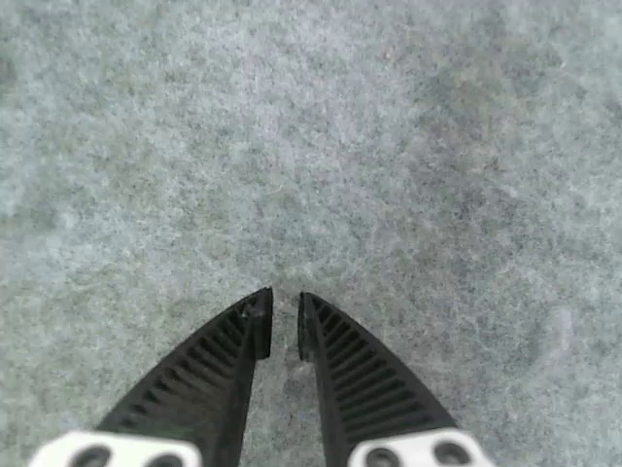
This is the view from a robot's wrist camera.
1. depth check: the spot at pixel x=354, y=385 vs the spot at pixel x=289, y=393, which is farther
The spot at pixel x=289, y=393 is deeper.
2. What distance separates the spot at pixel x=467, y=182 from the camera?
The depth is 14.6 cm.
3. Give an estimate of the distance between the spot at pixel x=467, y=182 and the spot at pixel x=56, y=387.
The distance is about 14.3 cm.
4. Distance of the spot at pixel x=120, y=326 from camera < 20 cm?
yes
